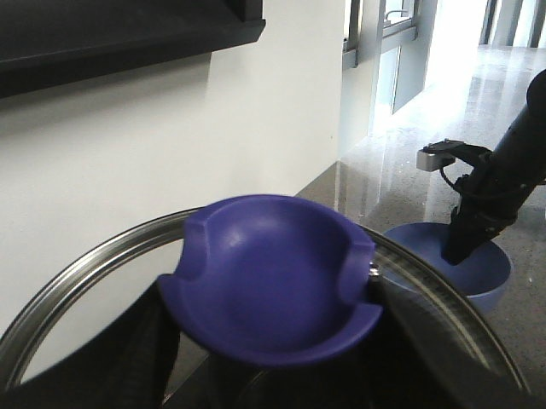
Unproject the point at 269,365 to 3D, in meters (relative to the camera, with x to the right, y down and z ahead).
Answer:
(-0.001, 0.038, 0.090)

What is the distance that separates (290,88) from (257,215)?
0.567 m

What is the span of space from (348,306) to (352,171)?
0.767 m

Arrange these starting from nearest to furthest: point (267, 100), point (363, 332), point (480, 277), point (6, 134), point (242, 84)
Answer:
1. point (363, 332)
2. point (6, 134)
3. point (480, 277)
4. point (242, 84)
5. point (267, 100)

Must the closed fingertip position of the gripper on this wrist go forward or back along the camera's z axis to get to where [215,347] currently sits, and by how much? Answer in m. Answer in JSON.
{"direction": "back", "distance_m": 0.024}

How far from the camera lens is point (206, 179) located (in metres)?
0.547

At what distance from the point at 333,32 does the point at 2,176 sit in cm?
59.2

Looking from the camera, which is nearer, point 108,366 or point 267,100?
point 108,366

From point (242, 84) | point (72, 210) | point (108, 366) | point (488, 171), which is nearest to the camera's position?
point (108, 366)

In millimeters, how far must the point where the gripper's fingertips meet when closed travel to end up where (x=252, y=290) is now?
7

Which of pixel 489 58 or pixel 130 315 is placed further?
pixel 489 58

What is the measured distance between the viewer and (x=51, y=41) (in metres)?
0.276

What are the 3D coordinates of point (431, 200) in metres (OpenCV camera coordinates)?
(0.283, 0.023, 0.757)

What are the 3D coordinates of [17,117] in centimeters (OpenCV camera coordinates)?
(-19.8, -5.4, 32.8)

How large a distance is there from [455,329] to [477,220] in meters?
0.365

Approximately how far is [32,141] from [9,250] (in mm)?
91

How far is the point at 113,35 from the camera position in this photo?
1.026 ft

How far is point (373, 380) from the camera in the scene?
4.01 inches

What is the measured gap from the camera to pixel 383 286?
4.20 inches

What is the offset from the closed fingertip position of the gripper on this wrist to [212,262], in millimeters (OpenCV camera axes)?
(-17, -12, 2)

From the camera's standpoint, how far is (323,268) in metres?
0.121

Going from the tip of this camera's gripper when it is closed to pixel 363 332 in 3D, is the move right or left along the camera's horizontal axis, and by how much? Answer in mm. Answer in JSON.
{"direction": "right", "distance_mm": 20}

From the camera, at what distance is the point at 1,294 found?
34.5 centimetres

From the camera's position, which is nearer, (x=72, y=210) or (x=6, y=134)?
(x=6, y=134)

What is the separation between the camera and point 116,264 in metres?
0.181

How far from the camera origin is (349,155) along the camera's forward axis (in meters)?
0.936

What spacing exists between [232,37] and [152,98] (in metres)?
0.104
